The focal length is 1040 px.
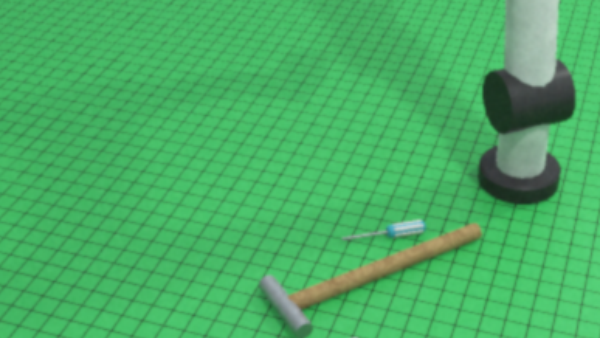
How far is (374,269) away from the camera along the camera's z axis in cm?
148.4

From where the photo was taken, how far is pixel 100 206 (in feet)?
5.419

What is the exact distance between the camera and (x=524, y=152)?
160.4cm

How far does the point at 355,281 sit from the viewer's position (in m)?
1.470

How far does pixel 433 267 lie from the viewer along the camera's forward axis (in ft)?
4.986

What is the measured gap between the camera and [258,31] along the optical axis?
2.110m

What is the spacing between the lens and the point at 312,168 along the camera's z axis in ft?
5.658

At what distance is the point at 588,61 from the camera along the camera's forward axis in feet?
6.522
